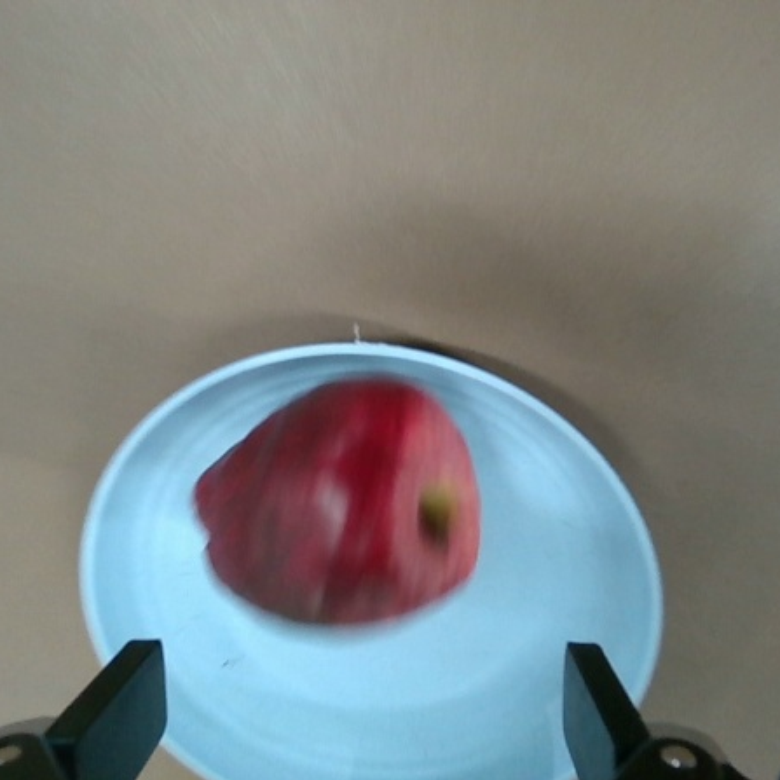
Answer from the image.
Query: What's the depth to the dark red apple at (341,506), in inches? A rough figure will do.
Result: 6 inches
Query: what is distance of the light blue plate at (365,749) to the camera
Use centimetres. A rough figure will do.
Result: 27 centimetres
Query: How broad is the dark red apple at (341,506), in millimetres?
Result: 73 millimetres
